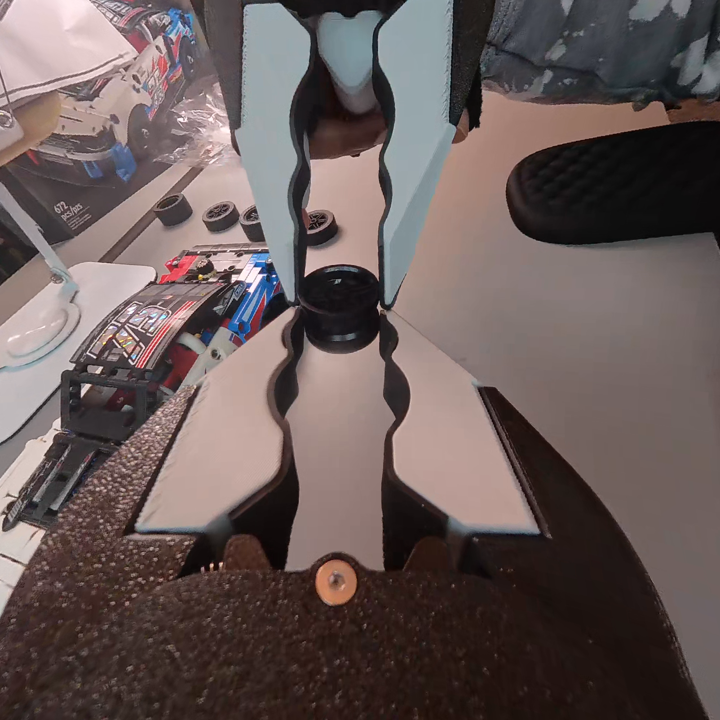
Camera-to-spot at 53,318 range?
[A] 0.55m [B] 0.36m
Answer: [B] 0.36m
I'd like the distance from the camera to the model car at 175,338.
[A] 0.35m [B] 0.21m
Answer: [B] 0.21m
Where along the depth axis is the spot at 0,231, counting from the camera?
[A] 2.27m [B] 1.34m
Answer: [B] 1.34m
